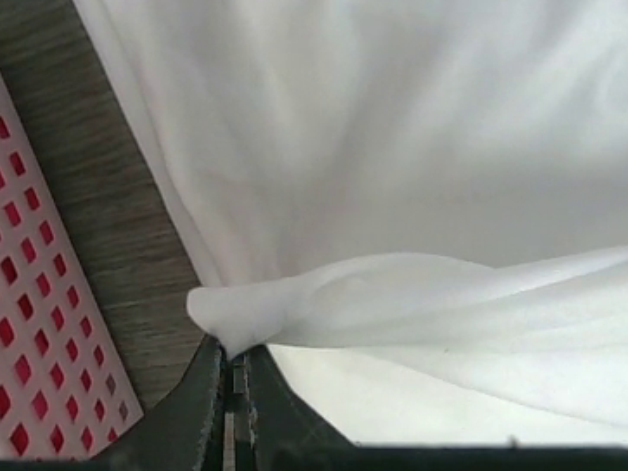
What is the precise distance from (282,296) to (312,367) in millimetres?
41

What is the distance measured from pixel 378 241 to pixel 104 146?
8.5 centimetres

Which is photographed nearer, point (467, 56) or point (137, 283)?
point (467, 56)

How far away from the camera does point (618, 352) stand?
186 millimetres

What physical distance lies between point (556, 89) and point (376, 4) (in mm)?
48

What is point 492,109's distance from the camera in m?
0.175

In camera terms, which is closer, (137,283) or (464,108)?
(464,108)

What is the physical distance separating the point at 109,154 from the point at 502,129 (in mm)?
110

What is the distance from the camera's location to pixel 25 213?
0.586ft

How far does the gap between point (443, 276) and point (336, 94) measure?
5.5cm

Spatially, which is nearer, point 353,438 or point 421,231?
point 421,231

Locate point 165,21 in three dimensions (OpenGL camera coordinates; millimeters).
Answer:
(-39, 56, -179)

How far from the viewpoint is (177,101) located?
0.184 m

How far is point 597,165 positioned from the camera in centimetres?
17.7

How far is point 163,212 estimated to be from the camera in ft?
0.666

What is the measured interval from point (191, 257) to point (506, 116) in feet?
0.318

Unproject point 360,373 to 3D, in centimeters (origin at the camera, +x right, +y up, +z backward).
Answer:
(1.3, -4.1, -20.0)

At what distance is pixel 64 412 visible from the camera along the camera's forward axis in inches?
6.73

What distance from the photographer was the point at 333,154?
0.186 m

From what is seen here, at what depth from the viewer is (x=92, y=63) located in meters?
0.189

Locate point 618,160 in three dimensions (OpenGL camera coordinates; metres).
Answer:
(0.075, 0.018, -0.176)
